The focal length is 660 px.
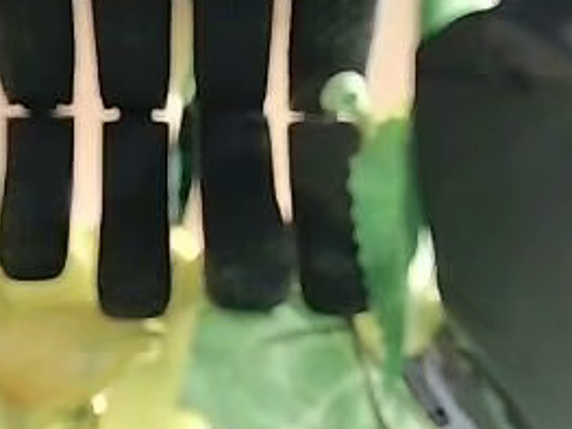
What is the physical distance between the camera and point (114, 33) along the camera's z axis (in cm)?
10.0

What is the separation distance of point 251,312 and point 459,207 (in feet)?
0.117

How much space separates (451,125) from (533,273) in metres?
0.017

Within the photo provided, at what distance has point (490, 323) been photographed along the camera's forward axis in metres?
0.080

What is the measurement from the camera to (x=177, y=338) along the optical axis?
10.4 centimetres

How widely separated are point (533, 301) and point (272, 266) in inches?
1.37

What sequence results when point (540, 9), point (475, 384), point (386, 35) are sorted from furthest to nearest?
point (386, 35) > point (475, 384) > point (540, 9)

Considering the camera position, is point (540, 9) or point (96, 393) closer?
point (540, 9)

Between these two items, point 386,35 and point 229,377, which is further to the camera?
point 386,35

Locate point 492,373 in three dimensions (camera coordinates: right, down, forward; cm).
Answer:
(2.4, 1.9, 8.4)

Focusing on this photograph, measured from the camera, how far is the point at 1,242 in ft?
0.348

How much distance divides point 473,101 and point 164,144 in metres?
0.057

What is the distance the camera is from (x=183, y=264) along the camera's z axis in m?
0.109

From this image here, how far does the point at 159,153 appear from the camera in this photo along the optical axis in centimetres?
10.9

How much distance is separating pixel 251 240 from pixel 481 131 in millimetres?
39

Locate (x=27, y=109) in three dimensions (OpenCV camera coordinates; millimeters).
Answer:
(-45, -18, 109)

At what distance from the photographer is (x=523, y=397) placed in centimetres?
8.1

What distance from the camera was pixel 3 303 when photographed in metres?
0.112

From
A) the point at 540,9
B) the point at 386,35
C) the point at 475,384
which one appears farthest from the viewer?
the point at 386,35

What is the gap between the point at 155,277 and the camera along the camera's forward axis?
10.4 centimetres

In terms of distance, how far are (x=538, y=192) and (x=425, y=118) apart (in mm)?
13

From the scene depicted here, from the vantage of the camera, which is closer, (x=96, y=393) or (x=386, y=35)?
(x=96, y=393)

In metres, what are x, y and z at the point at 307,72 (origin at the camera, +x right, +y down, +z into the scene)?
(0.003, -0.023, 0.108)
